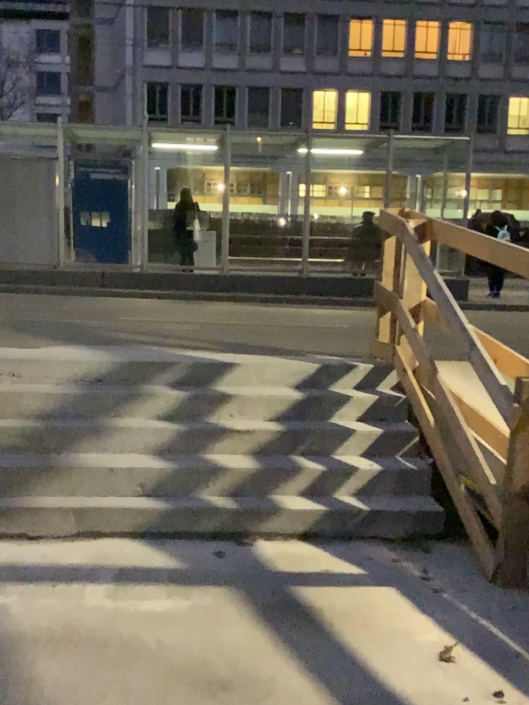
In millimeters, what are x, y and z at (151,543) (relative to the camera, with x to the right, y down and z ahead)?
(-598, 1015, 4674)

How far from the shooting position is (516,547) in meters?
4.16

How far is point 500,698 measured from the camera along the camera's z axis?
3.10 m

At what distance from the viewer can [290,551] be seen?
15.3ft

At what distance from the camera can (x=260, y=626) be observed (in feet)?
12.0

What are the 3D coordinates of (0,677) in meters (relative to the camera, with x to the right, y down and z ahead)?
(-0.93, 1.15, 3.09)

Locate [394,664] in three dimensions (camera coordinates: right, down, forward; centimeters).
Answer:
(50, 119, 335)

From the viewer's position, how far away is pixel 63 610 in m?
3.74

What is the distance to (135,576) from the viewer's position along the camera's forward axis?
13.7 ft

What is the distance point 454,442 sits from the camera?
4894mm

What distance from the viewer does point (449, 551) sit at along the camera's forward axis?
473cm

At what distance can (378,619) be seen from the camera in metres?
3.81
